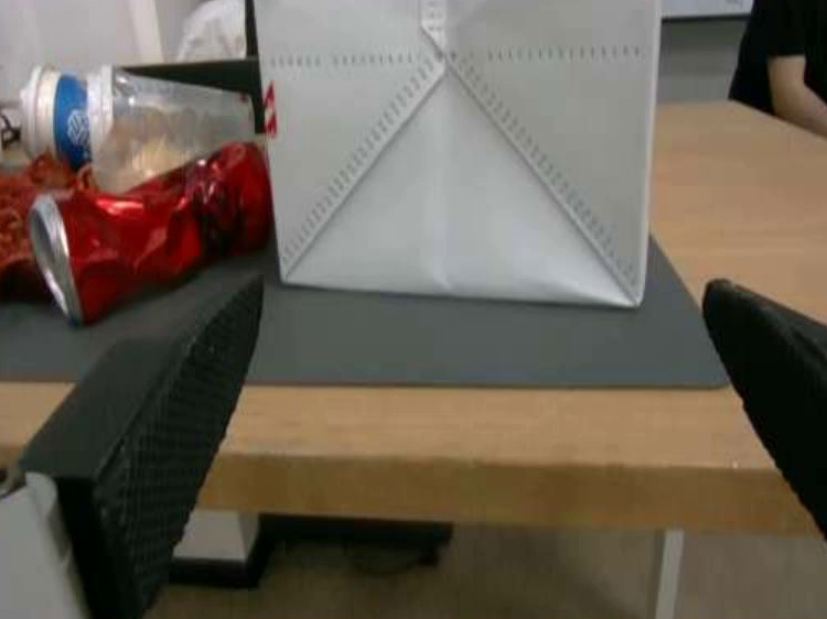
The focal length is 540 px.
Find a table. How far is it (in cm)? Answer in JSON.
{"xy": [808, 198], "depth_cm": 37.6}
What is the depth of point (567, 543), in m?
1.17
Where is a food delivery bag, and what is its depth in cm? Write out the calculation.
Location: (455, 90)
Opposite edges: (262, 88), (655, 88)
Apparent span = 655 − 262 = 393 px
Real span ≈ 19.2 cm
Distance = focal length × real span ÷ apparent span = 540 × 19.2 ÷ 393 = 26.4 cm
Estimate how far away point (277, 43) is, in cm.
27.3
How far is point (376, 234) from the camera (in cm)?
28.7
